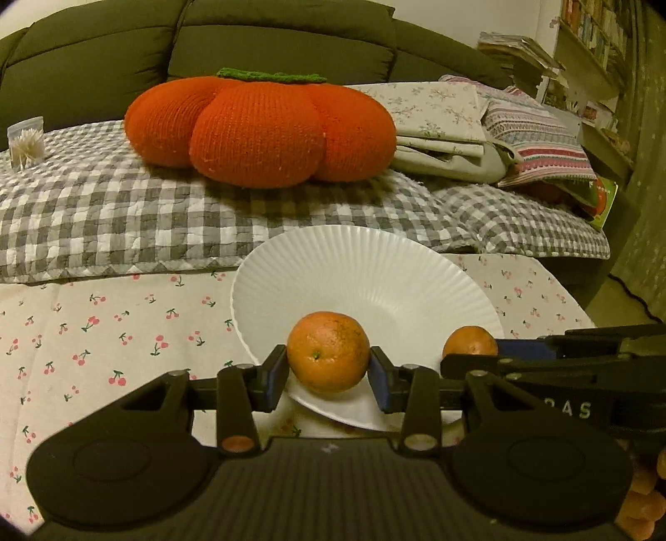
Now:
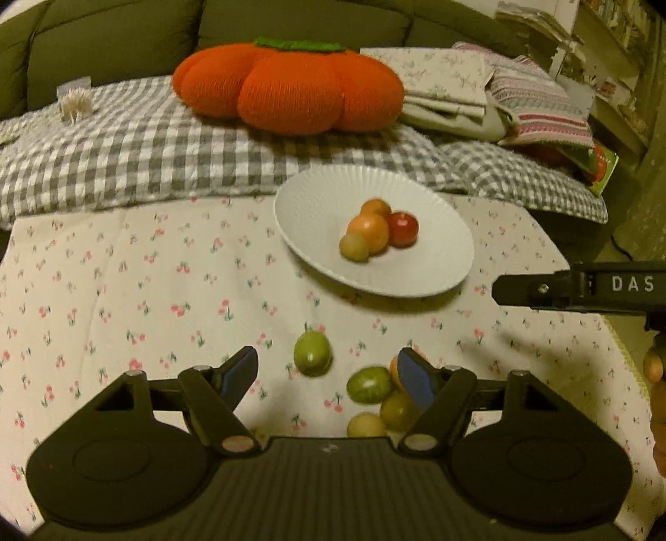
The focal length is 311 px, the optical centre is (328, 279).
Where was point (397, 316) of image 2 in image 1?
hidden
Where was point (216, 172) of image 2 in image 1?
[163, 240]
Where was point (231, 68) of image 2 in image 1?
[183, 102]
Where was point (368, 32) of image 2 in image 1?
[349, 68]
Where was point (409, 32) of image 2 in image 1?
[393, 67]
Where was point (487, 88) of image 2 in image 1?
[482, 123]
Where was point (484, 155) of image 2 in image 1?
[486, 201]
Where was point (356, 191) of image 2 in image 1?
[344, 261]
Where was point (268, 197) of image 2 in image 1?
[230, 273]
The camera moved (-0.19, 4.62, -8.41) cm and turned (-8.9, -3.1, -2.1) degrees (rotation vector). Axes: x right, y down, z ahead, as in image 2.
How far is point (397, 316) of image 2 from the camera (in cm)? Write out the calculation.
Same point in image 1: hidden, so can't triangulate
Depth by eye ≈ 27.5 cm
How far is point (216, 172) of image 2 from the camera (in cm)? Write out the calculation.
Same point in image 1: (163, 240)
Lens distortion: too large to triangulate
Depth by eye ≈ 33.5 cm
